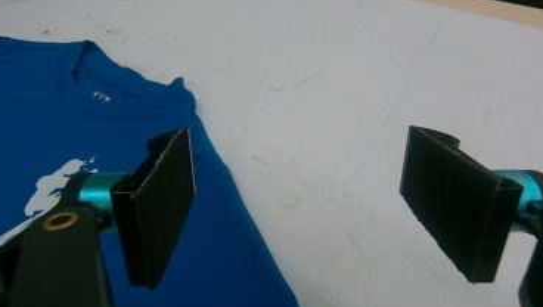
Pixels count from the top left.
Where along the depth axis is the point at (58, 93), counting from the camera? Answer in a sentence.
From the viewpoint of this photo, the point at (58, 93) is 27.5 centimetres away.
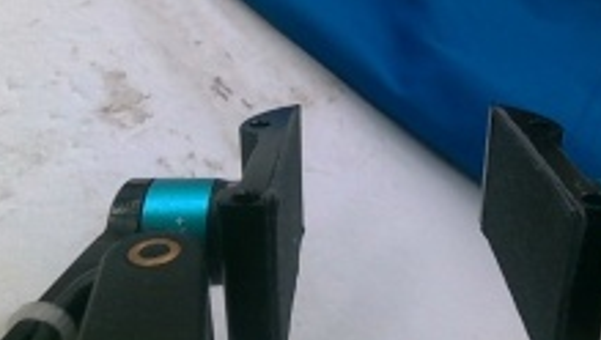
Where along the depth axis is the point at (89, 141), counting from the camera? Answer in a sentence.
From the viewpoint of this photo, the point at (89, 141) is 16.8 centimetres away.
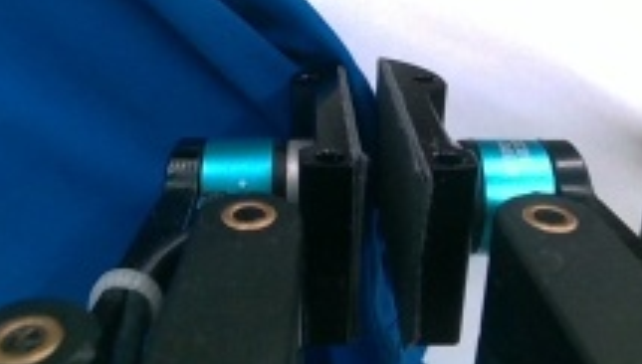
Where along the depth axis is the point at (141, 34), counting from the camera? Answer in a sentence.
From the viewpoint of this photo, the point at (141, 34) is 15.7 centimetres away.
